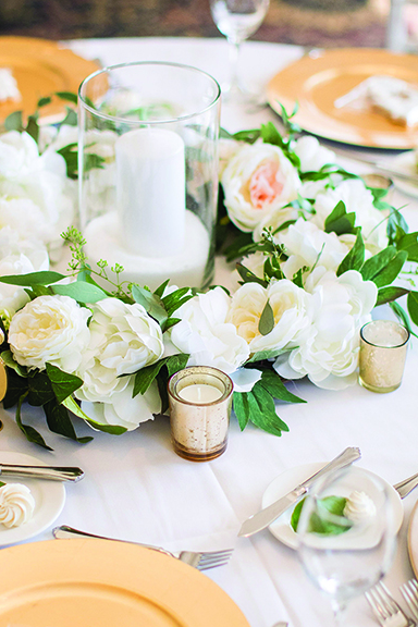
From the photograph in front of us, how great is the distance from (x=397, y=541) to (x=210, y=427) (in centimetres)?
23

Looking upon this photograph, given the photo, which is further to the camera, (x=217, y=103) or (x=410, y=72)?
(x=410, y=72)

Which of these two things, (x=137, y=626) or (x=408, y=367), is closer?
(x=137, y=626)

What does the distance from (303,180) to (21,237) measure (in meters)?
0.41

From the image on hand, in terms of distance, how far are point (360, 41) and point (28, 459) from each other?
333 centimetres

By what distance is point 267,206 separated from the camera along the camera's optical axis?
1207 millimetres

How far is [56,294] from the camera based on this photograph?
97 centimetres

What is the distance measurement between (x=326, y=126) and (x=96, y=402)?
834 mm

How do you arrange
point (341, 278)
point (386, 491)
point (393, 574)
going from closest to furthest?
1. point (386, 491)
2. point (393, 574)
3. point (341, 278)

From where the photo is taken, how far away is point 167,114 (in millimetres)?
1366

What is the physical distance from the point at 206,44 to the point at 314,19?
2331 millimetres

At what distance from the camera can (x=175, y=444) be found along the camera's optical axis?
982 mm

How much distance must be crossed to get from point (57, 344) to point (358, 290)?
1.19 ft

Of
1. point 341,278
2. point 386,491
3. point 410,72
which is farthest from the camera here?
point 410,72

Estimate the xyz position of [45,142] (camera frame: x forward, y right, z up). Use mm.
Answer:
(1367, -253, 264)

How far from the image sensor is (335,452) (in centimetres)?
100

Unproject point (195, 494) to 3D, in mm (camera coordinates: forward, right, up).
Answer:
(928, -14, -193)

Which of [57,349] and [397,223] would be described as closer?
[57,349]

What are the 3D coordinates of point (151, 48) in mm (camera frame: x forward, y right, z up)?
(1883, -121, 554)

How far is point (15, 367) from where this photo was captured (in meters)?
0.98

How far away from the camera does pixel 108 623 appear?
75 centimetres

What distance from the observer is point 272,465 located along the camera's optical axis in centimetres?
98

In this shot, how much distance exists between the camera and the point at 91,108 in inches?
43.9
